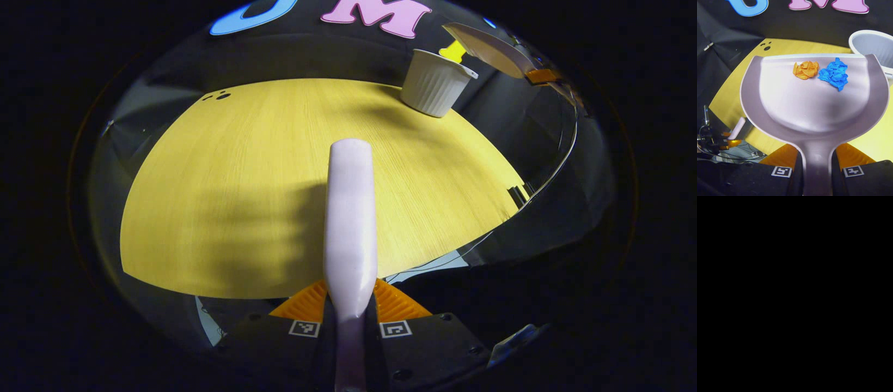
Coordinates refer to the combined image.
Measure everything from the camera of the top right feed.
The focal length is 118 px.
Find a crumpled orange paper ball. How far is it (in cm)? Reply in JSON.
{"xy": [805, 70], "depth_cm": 17.4}
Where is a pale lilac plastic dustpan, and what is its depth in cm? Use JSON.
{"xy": [816, 104], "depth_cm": 16.6}
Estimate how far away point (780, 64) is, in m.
0.185
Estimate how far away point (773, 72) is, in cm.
18.4
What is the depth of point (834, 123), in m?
0.152
